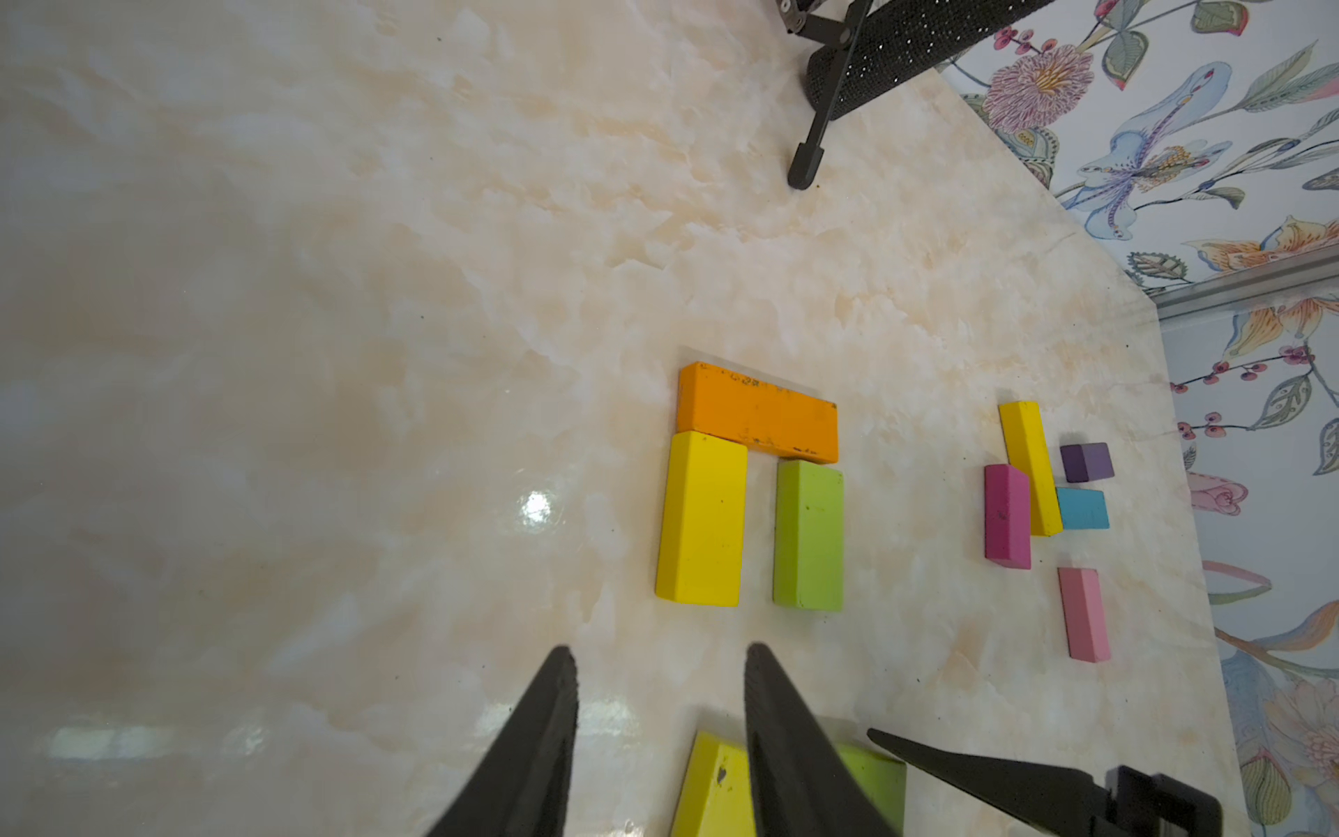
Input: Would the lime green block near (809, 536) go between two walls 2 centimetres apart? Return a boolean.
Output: False
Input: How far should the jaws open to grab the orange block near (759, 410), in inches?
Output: 1.2 inches.
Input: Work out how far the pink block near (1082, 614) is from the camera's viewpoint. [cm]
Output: 34.0 centimetres.
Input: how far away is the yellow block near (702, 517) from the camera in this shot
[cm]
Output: 18.0 centimetres.
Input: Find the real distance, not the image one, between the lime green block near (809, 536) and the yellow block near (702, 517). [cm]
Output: 5.8 centimetres.
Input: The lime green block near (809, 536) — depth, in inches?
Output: 8.2 inches.
